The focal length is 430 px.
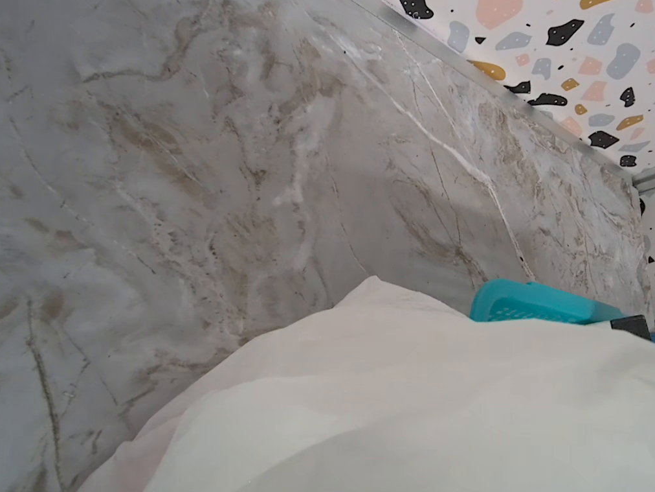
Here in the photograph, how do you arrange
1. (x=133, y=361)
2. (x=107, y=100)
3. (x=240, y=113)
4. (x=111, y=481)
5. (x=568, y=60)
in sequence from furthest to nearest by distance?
1. (x=568, y=60)
2. (x=240, y=113)
3. (x=107, y=100)
4. (x=133, y=361)
5. (x=111, y=481)

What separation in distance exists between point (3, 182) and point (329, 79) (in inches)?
9.05

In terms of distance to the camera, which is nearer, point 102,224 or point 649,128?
point 102,224

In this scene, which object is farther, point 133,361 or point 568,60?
point 568,60

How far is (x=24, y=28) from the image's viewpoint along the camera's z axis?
0.899ft

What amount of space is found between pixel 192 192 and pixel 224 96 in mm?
72

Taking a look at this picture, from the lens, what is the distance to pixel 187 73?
1.036 ft

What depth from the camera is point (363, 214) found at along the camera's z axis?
367mm

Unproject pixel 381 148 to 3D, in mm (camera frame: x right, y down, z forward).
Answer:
(52, -81, 393)

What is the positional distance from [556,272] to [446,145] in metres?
0.216

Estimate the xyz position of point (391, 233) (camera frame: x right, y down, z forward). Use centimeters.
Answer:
(5.8, -0.9, 37.8)

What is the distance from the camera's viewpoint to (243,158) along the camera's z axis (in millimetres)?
323

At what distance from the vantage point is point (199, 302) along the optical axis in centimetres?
28.8

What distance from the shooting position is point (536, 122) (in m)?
0.546

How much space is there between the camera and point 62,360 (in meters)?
0.249

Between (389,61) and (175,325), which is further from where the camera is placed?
(389,61)

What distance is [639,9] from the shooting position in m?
0.425

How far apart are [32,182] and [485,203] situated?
0.380 meters

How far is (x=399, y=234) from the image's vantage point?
383mm

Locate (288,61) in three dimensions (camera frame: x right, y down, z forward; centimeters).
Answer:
(-2.7, -13.6, 36.1)

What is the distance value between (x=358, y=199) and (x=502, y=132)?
24.4 cm

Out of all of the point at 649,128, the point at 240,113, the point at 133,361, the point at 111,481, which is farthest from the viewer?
the point at 649,128

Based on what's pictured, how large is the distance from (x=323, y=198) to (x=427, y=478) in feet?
0.909
